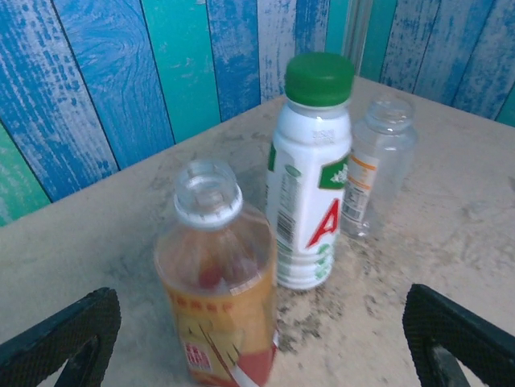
**To separate the amber bottle at column 217, row 274 from the white bottle at column 310, row 201 by inserting the gripper between them, on which side of the amber bottle at column 217, row 274 does it enter in the image, left or right?**
right

**If the arm was aimed at the white bottle at column 310, row 201 but stopped at the amber bottle at column 217, row 274, on which side of its target did it miss, right or left?**
left

**Suppose one were moved onto the camera's line of sight to the other, both keeping their distances. Which of the white bottle at column 310, row 201 or the amber bottle at column 217, row 274 would be blocked?**
the white bottle

